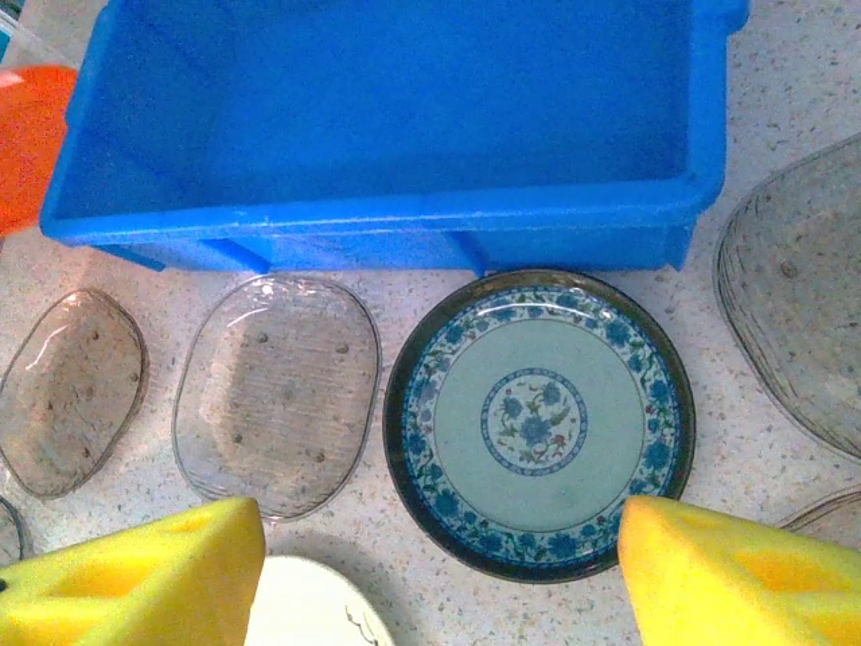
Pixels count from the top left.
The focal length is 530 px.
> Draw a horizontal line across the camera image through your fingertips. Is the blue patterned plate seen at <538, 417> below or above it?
Above.
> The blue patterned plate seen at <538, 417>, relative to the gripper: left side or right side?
Right.
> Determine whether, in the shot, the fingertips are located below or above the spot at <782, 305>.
Below.
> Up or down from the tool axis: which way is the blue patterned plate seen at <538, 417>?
Down.
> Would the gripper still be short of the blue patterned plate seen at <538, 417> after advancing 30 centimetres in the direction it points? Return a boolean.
False
